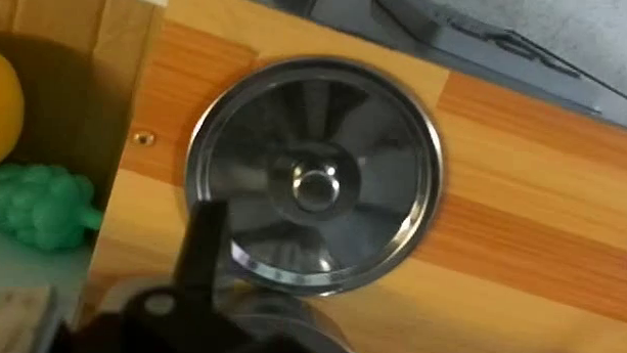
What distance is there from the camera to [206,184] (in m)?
0.295

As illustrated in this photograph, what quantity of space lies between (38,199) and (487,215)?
21.2 cm

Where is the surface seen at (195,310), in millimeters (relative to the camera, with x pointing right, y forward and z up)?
(-18, 115, -20)

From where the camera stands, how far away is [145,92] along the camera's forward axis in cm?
28.4

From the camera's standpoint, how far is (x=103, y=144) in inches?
15.30

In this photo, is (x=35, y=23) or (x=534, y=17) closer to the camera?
(x=35, y=23)

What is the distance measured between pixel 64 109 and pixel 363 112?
0.562 ft

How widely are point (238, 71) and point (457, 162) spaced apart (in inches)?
3.72

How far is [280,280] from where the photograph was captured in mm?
309

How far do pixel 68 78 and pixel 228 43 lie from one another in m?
0.130

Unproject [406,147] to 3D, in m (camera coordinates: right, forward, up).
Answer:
(0.036, 0.294, 0.011)

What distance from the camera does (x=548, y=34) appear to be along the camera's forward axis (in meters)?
0.903

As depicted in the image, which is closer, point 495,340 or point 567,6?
point 495,340

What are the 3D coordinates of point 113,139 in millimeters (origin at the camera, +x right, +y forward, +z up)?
(-103, 387, 19)

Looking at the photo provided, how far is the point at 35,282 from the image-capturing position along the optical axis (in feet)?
1.166

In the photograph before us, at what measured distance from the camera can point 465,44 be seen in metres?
0.404

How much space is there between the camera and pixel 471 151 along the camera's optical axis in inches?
11.80

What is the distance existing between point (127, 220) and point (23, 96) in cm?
11.9

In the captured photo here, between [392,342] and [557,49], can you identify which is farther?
[557,49]

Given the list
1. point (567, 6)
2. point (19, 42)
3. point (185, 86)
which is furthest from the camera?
point (567, 6)

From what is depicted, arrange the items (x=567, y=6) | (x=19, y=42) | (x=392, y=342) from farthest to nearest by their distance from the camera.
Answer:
(x=567, y=6), (x=19, y=42), (x=392, y=342)

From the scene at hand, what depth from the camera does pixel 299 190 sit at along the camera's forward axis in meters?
0.298

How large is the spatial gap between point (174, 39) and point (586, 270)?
7.70 inches
